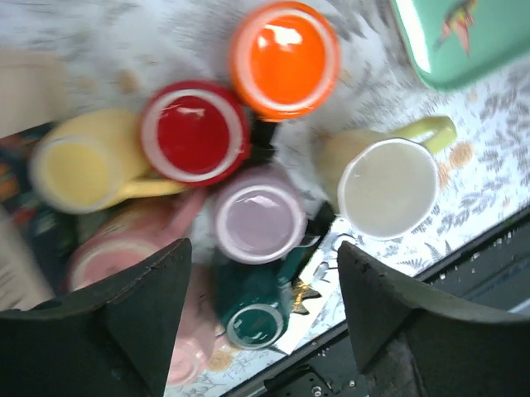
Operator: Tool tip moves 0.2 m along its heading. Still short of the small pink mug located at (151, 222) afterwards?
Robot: Nope
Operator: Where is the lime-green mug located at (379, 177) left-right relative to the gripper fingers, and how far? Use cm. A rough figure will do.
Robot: Probably 10 cm right.
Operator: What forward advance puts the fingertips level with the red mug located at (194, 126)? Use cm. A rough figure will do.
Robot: About 12 cm along the axis.
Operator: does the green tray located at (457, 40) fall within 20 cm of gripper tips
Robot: Nope
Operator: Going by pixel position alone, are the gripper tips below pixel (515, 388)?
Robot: Nope.
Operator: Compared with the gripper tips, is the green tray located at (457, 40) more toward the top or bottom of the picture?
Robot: The green tray located at (457, 40) is nearer the top of the picture than the gripper tips.
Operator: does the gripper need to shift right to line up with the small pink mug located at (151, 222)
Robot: Nope
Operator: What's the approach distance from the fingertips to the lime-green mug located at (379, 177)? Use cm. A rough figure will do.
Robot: The lime-green mug located at (379, 177): 11 cm.
